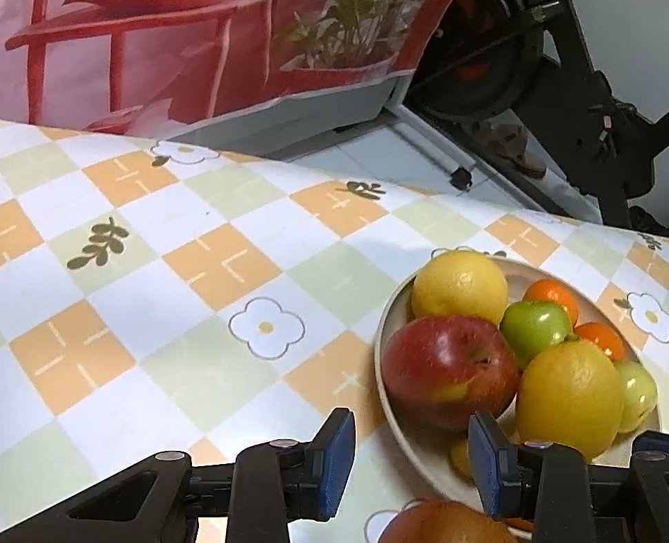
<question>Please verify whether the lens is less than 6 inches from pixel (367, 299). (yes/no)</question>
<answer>no</answer>
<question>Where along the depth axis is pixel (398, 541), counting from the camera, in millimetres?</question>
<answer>The camera is 184 millimetres from pixel (398, 541).</answer>
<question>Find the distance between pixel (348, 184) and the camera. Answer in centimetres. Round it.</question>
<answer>Estimated at 40 centimetres.</answer>
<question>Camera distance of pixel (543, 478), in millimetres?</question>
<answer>Maybe 82 millimetres.</answer>
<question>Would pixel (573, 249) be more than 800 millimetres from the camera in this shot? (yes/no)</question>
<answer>no</answer>
